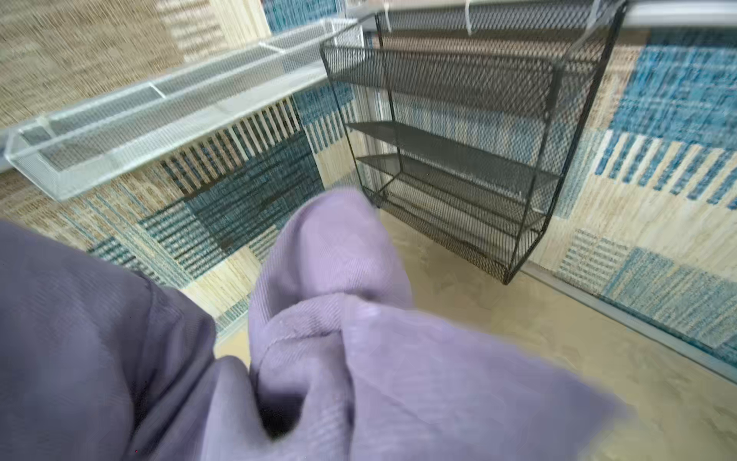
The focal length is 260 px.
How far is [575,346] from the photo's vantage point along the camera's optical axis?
1.292ft

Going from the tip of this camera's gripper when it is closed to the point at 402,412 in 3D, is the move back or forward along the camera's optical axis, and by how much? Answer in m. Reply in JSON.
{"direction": "back", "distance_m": 0.026}

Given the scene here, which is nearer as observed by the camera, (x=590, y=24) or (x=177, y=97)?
(x=590, y=24)

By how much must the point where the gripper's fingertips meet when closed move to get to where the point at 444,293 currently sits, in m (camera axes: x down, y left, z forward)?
(0.065, -0.154, 0.401)

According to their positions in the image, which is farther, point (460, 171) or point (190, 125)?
point (460, 171)

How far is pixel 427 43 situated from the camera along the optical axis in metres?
0.408

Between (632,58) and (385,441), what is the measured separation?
0.424 metres

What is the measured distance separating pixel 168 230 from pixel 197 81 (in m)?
0.235

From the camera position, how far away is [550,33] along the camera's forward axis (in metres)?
0.294

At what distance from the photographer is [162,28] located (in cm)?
33.8

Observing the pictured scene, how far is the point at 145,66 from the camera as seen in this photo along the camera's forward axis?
1.121ft

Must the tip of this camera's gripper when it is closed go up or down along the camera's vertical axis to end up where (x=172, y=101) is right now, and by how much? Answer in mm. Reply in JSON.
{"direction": "up", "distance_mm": 203}

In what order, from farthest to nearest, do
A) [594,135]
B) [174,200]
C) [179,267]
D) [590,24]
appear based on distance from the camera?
1. [179,267]
2. [174,200]
3. [594,135]
4. [590,24]

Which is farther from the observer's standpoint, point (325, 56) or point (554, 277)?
point (554, 277)

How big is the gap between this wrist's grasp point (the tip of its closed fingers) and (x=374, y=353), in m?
0.016

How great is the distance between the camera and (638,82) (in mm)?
290

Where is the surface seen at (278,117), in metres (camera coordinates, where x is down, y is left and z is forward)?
(-0.195, 0.163, 0.490)

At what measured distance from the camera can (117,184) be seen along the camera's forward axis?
374 mm

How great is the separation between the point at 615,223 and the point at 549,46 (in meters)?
0.257

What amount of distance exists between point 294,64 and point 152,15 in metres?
0.178

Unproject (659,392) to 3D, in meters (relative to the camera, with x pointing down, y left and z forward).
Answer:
(0.201, -0.388, 0.339)

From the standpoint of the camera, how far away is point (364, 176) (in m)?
0.706

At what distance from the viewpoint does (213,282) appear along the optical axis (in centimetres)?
53.5

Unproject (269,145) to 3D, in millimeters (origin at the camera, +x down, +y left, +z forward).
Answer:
(-150, 182, 499)

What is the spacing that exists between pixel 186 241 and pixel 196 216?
1.88 inches

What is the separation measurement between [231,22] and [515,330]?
62.8cm

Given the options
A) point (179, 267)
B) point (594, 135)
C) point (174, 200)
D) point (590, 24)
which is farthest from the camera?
point (179, 267)
